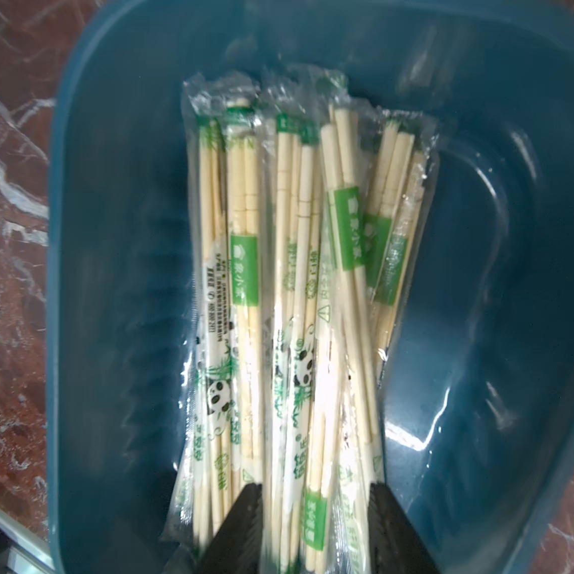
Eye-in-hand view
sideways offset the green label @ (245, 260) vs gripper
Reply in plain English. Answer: The side offset from the fingertips to the green label @ (245, 260) works out to 2.9 centimetres to the left.
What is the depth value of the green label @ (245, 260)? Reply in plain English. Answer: The camera sees the green label @ (245, 260) at a depth of 13.7 centimetres.
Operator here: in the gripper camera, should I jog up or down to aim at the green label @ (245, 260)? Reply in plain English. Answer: In the camera picture, the jaws need to travel toward the green label @ (245, 260) by going up.
